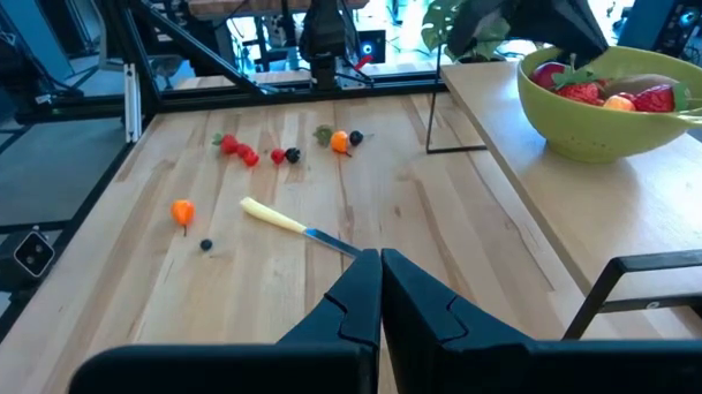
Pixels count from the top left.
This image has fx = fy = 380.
Q: Which direction and how far sideways to align the fingertips with the knife?
A: Roughly 132 millimeters left.
Q: Does the bowl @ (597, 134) appear on the right-hand side relative to the gripper?
A: Yes.
Q: How much more forward travel do the fingers need to be level with the bowl?
A: Roughly 191 millimeters ahead of the tips.
